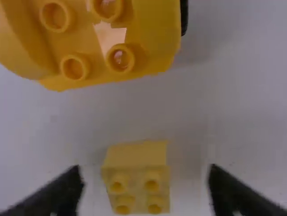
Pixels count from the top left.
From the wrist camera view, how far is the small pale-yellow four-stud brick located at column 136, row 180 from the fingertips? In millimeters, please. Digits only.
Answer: 14
